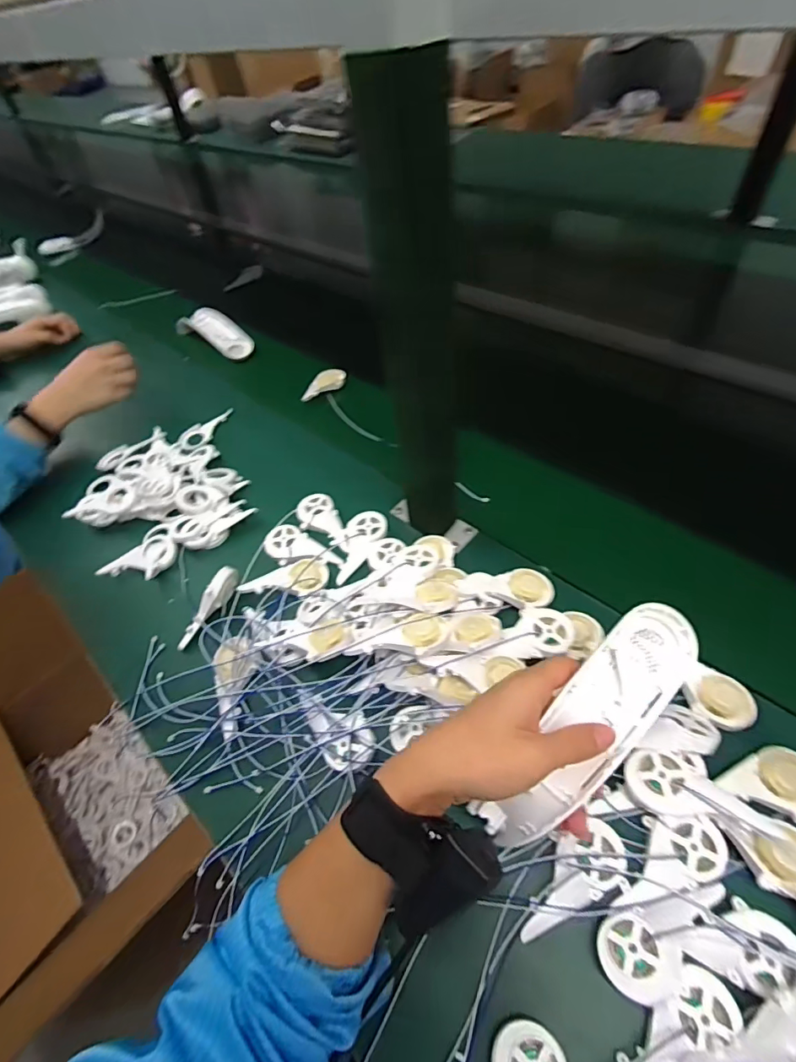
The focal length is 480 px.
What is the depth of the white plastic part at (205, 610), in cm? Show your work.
Opposite edges: (235, 568), (179, 650)
Actual span ≈ 10.5 cm
Apparent span = √((235 - 179)² + (650 - 568)²) = 99 px
Depth = focal length × actual span / apparent span = 480 × 10.5 / 99 = 50.9 cm
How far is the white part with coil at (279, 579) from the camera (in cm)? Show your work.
Opposite edges: (240, 593), (326, 562)
Actual span ≈ 9.8 cm
Apparent span = √((326 - 240)² + (593 - 562)²) = 91 px
Depth = focal length × actual span / apparent span = 480 × 9.8 / 91 = 51.7 cm
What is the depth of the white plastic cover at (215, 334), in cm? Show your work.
Opposite edges: (181, 318), (251, 356)
Actual span ≈ 15.0 cm
Apparent span = √((251 - 181)² + (356 - 318)²) = 80 px
Depth = focal length × actual span / apparent span = 480 × 15.0 / 80 = 90.0 cm
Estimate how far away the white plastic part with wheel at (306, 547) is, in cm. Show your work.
Opposite edges: (265, 553), (339, 557)
Actual span ≈ 8.5 cm
Apparent span = √((339 - 265)² + (557 - 553)²) = 74 px
Depth = focal length × actual span / apparent span = 480 × 8.5 / 74 = 55.1 cm
